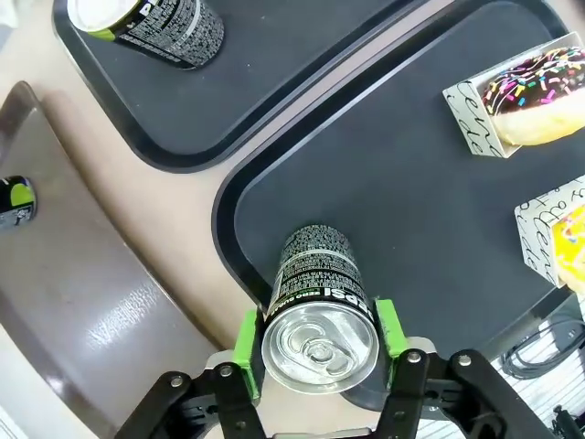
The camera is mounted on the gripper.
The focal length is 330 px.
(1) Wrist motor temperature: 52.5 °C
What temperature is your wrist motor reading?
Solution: 52.5 °C
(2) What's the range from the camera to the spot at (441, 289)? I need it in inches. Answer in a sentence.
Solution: The depth is 9.9 inches.
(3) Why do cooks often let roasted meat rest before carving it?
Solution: Resting helps the meat hold on to its juices when it is cut.
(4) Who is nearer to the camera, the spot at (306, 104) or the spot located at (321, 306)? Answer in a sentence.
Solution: Pretty sure it's the spot located at (321, 306).
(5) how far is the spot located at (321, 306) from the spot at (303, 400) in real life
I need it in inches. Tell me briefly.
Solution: roughly 8.8 inches
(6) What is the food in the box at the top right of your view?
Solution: It looks like a doughnut or similar pastry with chocolate icing and colourful sprinkles.
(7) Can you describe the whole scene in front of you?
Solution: I'm looking down at a pale surface with dark trays and a metallic grey tray on it. My gripper is around a black can with white print, and more dark cans are at the upper left and left edge. On the right are two patterned paper boxes holding sweet treats with icing, and some dark cable lies below them.
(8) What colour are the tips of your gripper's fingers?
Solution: The tips of my gripper's fingers are bright green.
